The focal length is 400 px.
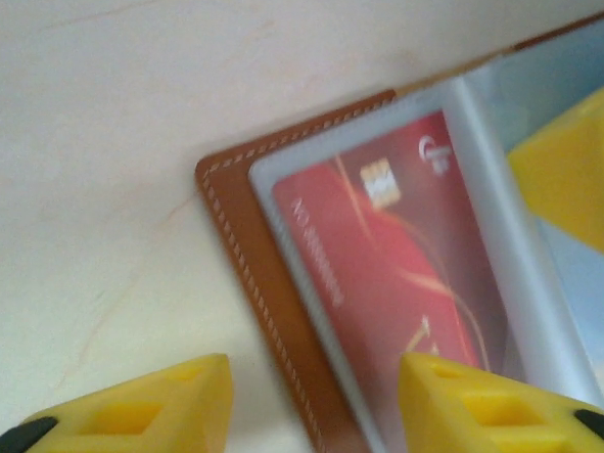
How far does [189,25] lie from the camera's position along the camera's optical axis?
9.7 cm

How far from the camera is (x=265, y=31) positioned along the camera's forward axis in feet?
0.33

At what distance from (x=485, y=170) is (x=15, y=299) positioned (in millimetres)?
113

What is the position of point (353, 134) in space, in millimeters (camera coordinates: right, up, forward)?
(13, 23, 100)

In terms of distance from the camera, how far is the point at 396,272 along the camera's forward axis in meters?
0.10

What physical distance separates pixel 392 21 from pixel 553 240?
0.253 feet

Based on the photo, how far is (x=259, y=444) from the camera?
0.11m

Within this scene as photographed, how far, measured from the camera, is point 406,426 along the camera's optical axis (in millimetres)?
89

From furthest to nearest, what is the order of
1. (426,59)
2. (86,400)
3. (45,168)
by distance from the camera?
(426,59), (45,168), (86,400)

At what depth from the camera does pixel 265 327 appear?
102 millimetres

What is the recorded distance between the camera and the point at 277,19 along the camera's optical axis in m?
0.10

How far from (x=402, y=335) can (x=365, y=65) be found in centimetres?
7.3

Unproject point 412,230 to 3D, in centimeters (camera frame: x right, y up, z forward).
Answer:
(2.8, -0.1, 10.3)

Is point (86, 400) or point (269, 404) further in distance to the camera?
point (269, 404)

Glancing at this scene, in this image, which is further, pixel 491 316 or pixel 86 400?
pixel 491 316

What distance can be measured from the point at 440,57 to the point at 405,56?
0.01 meters

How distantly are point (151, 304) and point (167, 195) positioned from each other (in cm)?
2.6

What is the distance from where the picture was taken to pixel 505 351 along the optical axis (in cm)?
11.2

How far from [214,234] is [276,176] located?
0.071 feet

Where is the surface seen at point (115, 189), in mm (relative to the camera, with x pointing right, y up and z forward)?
(-44, 9, 95)

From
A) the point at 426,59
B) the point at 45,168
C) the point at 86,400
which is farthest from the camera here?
the point at 426,59

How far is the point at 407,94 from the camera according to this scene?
0.11 metres

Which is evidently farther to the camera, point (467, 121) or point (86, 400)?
point (467, 121)
